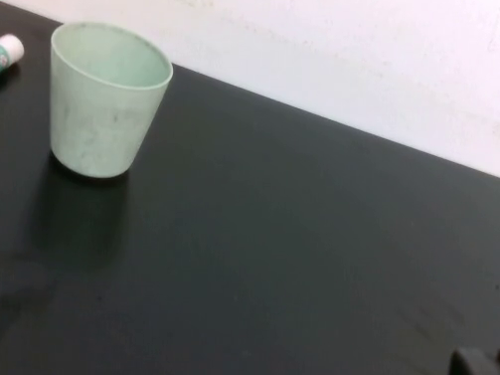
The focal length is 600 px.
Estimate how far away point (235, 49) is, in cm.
59.2
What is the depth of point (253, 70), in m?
0.605
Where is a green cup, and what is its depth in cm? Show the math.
Position in the image: (98, 117)
Edges: (111, 26), (111, 176)
Size in the image = 176 - 26 = 150 px
Physical size ≈ 10.5 cm
Depth = focal length · physical size / size in the image = 600 · 10.5 / 150 = 42.0 cm
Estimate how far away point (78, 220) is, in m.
0.394
